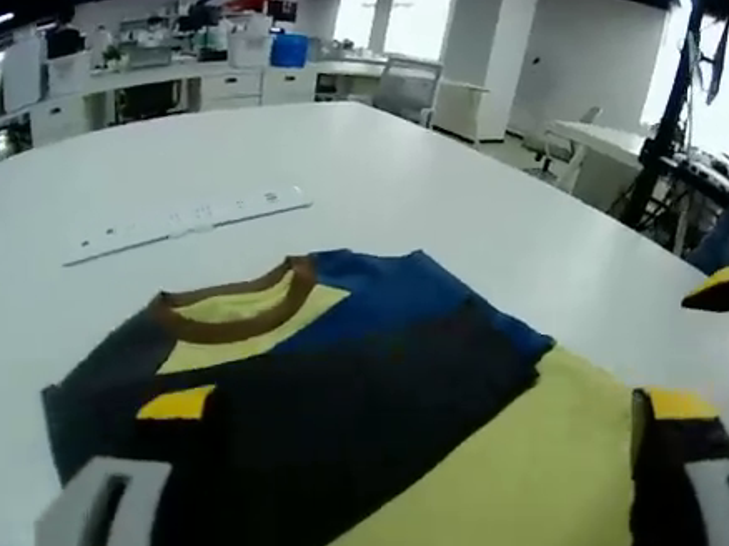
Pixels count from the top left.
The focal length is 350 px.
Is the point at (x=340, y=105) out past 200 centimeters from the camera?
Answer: No
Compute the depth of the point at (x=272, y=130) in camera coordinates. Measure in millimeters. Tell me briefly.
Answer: In this image, the depth of the point at (x=272, y=130) is roughly 648 millimeters.
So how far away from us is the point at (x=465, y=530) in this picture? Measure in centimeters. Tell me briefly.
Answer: In this image, the depth of the point at (x=465, y=530) is roughly 13.4 centimeters.
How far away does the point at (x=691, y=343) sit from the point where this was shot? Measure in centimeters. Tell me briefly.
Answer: The point at (x=691, y=343) appears at a camera distance of 24.1 centimeters.
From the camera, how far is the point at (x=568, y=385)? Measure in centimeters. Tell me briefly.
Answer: The estimated depth of the point at (x=568, y=385) from the camera is 20.9 centimeters.
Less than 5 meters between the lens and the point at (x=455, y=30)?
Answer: Yes
